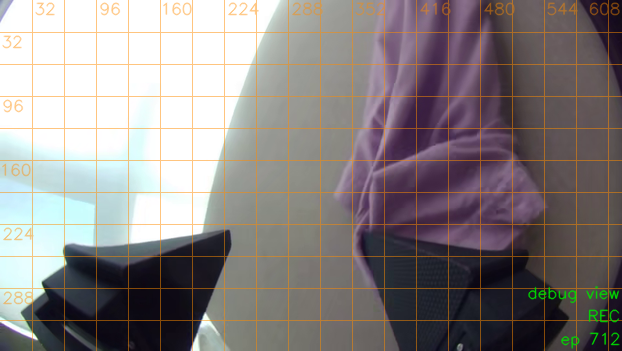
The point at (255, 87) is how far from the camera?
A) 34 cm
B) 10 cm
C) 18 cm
A) 34 cm
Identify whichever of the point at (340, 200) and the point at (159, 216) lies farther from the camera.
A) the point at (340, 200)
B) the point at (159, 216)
B) the point at (159, 216)
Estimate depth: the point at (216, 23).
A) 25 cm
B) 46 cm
B) 46 cm
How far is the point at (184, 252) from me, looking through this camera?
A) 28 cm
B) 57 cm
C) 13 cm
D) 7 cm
D) 7 cm
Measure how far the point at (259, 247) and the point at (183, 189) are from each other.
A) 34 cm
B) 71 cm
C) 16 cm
A) 34 cm
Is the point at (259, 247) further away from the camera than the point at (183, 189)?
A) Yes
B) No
B) No
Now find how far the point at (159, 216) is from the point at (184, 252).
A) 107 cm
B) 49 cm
B) 49 cm
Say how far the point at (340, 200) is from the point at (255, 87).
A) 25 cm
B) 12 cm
A) 25 cm
